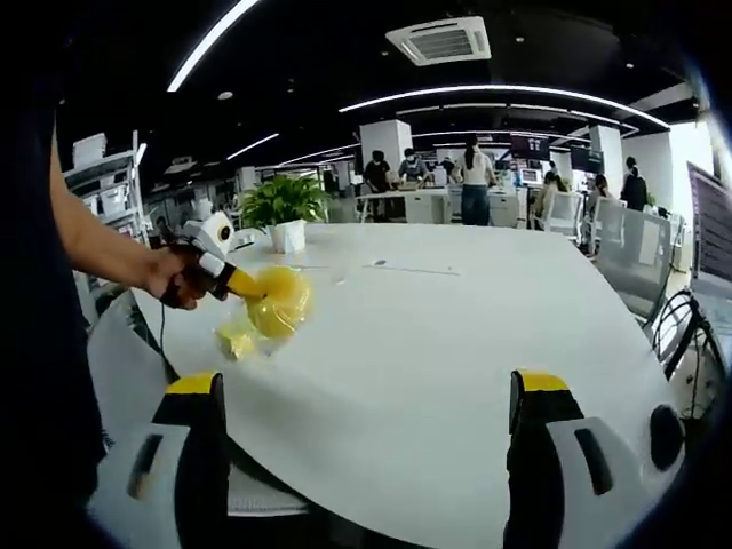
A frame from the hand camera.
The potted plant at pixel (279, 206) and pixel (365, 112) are 478.1 centimetres apart.
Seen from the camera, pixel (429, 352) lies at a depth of 34.1 centimetres.
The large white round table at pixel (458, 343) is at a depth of 35.1 centimetres.
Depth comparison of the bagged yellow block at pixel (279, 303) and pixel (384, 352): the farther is pixel (384, 352).
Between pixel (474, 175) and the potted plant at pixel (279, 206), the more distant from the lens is pixel (474, 175).
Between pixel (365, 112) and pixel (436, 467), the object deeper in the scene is pixel (365, 112).
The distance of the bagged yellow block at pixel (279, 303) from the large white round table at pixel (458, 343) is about 27.2 centimetres.
